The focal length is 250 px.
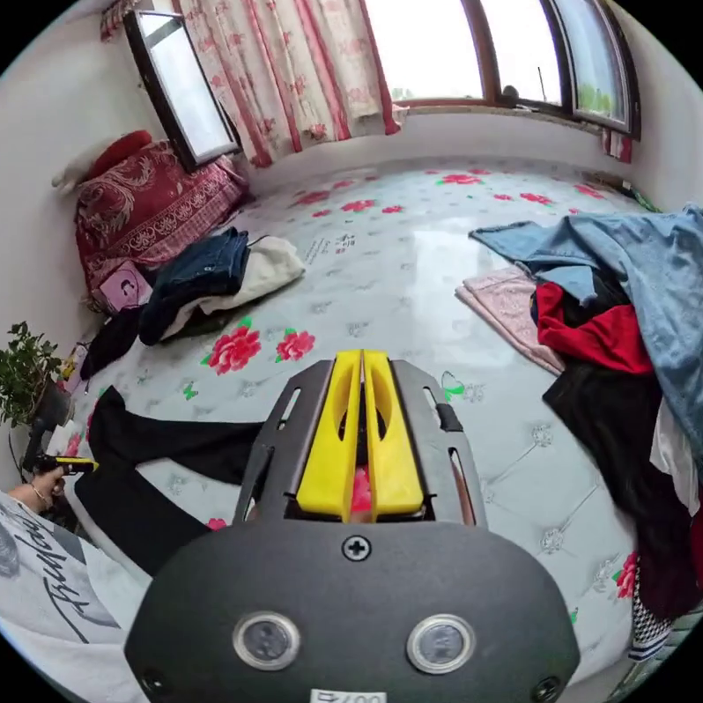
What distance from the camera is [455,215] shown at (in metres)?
0.757

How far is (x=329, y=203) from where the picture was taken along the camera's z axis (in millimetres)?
1089

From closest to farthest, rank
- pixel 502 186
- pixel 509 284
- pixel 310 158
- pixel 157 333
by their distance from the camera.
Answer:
pixel 509 284, pixel 157 333, pixel 502 186, pixel 310 158

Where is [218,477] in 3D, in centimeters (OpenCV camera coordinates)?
(-22.6, 21.6, 35.4)

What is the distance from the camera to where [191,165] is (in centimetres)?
107.1

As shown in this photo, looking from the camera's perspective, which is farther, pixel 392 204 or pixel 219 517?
pixel 392 204

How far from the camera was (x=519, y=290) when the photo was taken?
18.16 inches

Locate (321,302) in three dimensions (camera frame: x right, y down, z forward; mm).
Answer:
(-73, -118, 587)

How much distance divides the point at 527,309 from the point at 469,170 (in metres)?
1.243

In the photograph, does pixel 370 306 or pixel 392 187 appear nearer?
pixel 370 306

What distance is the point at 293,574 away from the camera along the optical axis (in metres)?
0.037

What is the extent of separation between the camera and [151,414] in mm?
487

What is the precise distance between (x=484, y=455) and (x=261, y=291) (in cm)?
62.7

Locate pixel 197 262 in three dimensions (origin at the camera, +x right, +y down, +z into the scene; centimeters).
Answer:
(-42.6, -25.1, 58.4)

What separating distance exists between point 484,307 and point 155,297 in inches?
32.81

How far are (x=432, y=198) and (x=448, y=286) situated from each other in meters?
0.628

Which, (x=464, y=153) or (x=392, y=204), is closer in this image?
(x=392, y=204)

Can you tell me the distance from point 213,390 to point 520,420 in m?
0.583

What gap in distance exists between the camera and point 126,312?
2.517 feet

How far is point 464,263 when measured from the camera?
1.857 ft

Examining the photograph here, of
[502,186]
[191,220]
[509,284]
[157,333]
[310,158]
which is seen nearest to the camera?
[509,284]

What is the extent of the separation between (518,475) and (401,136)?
1803mm

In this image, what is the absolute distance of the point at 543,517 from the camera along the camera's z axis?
21.8cm
